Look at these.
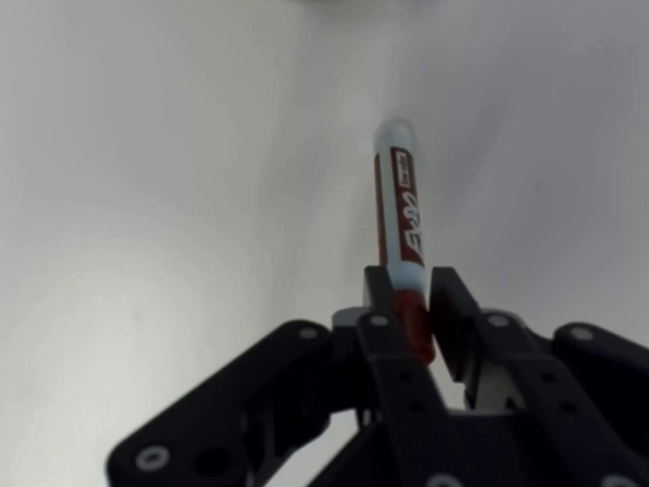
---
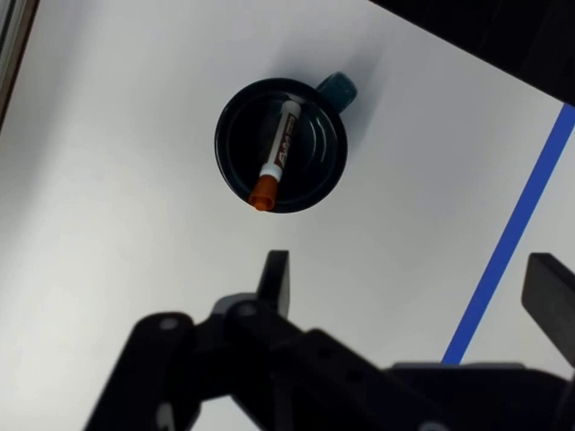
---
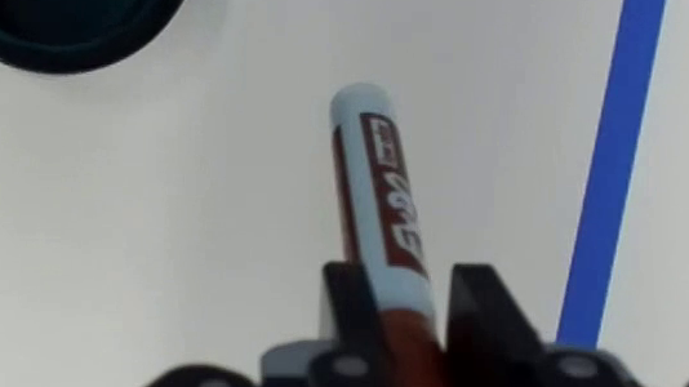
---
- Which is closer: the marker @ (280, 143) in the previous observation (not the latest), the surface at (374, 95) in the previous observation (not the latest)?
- the marker @ (280, 143) in the previous observation (not the latest)
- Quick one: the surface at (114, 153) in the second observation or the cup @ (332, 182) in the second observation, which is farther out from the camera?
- the surface at (114, 153) in the second observation
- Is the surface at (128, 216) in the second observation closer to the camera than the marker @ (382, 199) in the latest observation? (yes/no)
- no
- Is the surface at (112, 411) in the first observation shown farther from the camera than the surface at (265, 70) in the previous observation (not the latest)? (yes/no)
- no
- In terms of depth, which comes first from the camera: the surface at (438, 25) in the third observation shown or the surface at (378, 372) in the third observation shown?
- the surface at (378, 372) in the third observation shown
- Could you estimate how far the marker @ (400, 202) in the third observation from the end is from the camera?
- 0.198 m
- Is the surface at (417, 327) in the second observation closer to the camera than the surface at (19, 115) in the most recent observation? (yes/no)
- no
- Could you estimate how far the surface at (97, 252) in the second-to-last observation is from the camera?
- 0.443 m
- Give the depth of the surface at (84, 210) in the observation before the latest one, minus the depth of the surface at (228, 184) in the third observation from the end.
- 0.189 m
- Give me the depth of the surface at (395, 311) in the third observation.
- 0.170 m
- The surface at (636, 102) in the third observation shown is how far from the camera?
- 0.503 m
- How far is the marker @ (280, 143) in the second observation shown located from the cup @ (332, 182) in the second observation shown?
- 0.054 m
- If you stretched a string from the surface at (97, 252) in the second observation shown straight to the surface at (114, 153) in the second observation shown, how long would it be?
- 0.098 m
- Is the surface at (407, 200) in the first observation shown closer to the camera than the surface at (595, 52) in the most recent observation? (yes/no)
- yes
